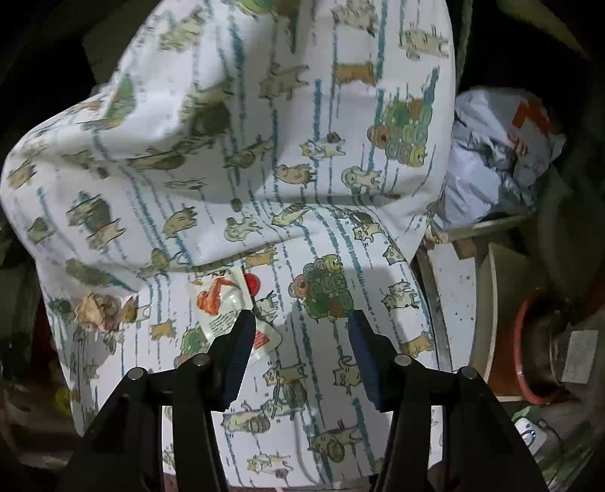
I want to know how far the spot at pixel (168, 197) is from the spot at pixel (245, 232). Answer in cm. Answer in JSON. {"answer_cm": 9.8}
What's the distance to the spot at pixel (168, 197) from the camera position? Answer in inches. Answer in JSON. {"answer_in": 8.3}
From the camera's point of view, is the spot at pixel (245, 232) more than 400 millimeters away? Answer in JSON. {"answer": false}
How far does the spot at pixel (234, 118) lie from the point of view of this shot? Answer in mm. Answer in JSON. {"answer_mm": 148}
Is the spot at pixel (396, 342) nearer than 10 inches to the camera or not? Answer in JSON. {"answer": true}
